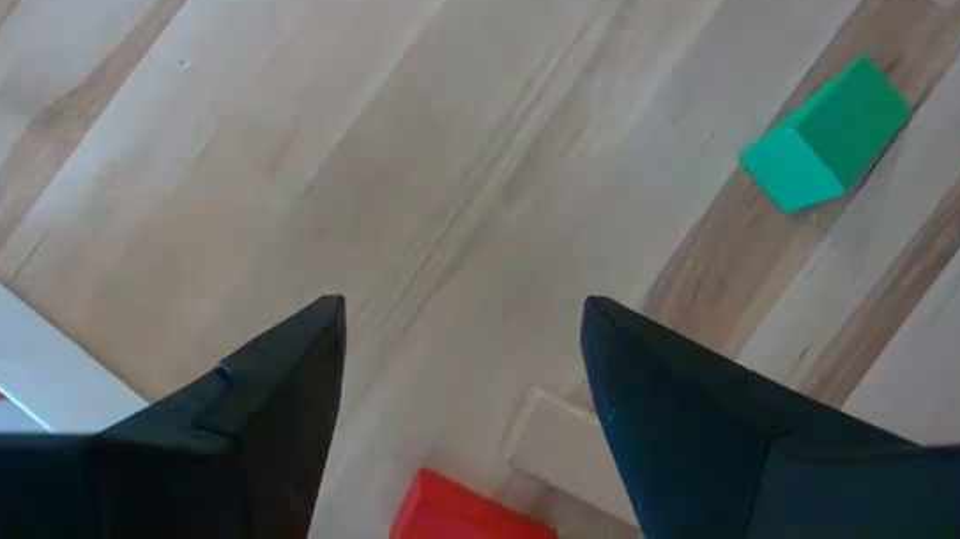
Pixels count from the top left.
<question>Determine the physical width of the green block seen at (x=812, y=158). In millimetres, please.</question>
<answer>Looks like 33 millimetres.</answer>
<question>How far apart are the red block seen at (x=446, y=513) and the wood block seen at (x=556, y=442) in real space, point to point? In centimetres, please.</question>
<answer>5.2 centimetres or so.</answer>
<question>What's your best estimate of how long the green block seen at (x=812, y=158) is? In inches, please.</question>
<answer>Estimated 2.5 inches.</answer>
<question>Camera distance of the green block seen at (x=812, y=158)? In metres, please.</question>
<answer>Depth: 0.205 metres.</answer>
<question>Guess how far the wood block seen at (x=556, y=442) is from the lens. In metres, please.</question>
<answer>Somewhere near 0.227 metres.</answer>
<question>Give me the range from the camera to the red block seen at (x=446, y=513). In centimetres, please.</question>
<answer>About 20.8 centimetres.</answer>
